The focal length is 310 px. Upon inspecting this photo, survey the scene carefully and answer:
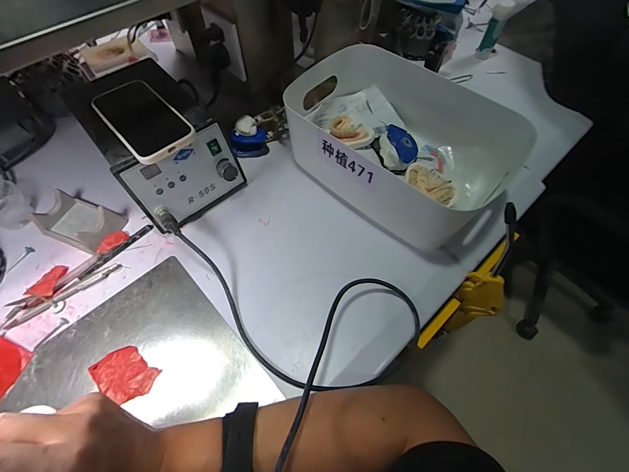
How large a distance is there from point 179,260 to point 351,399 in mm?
283

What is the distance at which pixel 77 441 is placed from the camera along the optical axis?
0.203 m

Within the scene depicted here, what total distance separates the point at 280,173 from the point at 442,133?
10.67 inches

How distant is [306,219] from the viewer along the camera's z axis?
1.473 feet

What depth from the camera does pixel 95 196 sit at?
0.475m

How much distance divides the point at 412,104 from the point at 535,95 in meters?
0.264

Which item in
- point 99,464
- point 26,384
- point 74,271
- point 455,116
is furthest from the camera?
point 455,116

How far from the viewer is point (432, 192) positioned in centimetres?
41.5

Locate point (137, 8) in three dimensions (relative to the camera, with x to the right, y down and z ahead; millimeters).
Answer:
(-176, -227, 305)

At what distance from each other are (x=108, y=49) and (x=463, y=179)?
75.0cm

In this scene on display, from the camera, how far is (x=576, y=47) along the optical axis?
0.577m

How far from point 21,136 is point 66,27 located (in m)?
0.340

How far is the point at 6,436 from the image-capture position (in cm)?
19.8

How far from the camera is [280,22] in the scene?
475mm

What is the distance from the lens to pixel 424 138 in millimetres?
517

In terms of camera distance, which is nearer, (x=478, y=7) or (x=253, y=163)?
(x=253, y=163)

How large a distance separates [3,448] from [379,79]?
1.932 feet

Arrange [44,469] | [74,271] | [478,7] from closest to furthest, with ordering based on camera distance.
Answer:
[44,469] < [74,271] < [478,7]

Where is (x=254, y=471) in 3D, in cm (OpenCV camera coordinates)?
(-5.1, 19.9, 25.9)

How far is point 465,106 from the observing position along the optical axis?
462mm

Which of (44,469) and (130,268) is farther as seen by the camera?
(130,268)

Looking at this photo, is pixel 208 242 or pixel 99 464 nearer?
pixel 99 464

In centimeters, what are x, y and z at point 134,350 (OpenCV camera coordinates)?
(-21.1, 13.5, 35.9)
